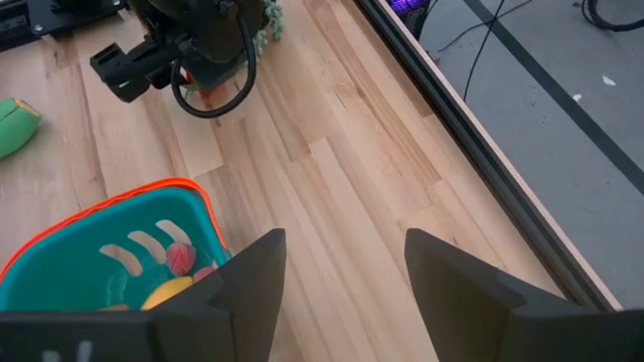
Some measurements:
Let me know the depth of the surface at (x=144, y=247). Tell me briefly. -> Somewhere near 33.0cm.
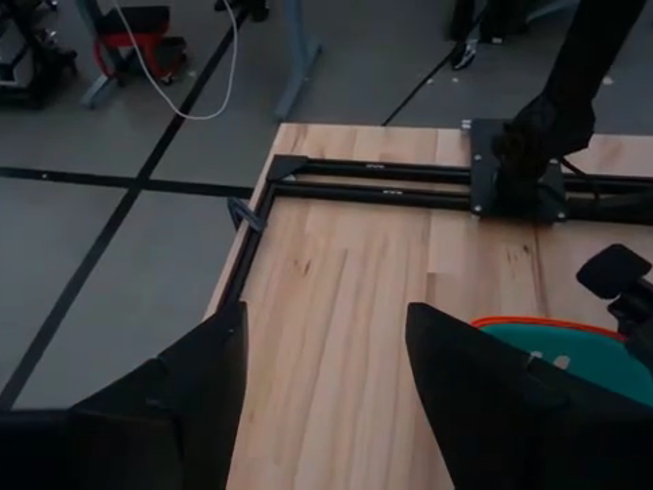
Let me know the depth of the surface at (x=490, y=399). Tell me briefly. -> Somewhere near 7.3cm.
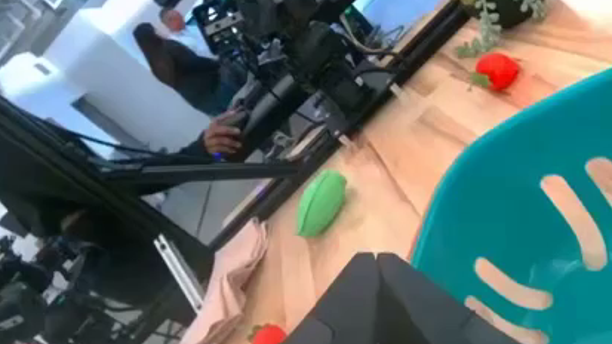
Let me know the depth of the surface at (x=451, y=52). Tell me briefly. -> Somewhere near 66.2cm.
